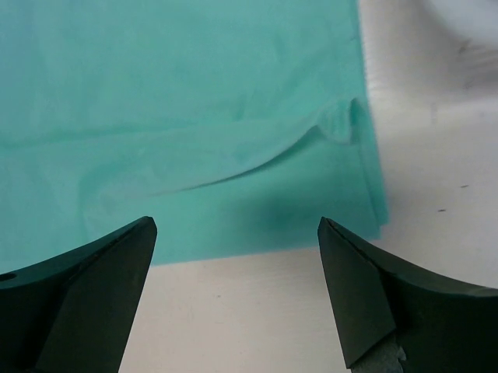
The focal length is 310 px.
### Distance from the jaw tips to the teal cloth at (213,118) along the approach axis?
117 millimeters ahead.

### can u tell if the teal cloth is left or right of gripper
Confirmed: left.

